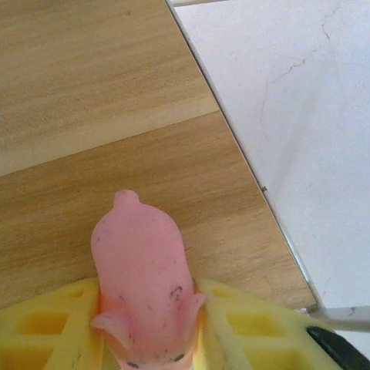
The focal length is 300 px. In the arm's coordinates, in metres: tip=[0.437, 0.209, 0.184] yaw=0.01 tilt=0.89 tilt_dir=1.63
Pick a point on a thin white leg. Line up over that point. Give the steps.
Thin white leg: at (354, 312)
Going straight down, the gripper lands at: (148, 293)
Offset right in the image ≈ 0.153 m
Offset up in the image ≈ -0.003 m
Image right, in the arm's axes = (cos(yaw), sin(yaw)) = (cos(0.01), sin(0.01)) = (1.000, 0.010)
Image up, in the arm's axes = (-sin(yaw), cos(yaw)) = (-0.010, 1.000)
Move = offset right × image right + offset up × image up = 0.153 × (1.000, 0.010) + (-0.003) × (-0.010, 1.000) = (0.153, -0.001) m
Goal = tip + move = (0.437, 0.209) + (0.153, -0.001) = (0.590, 0.208) m
Distance to move = √(0.153² + (-0.001)²) = 0.153 m
Lined up before moving (within 0.02 m)? 0.153 ≥ 0.02, so no
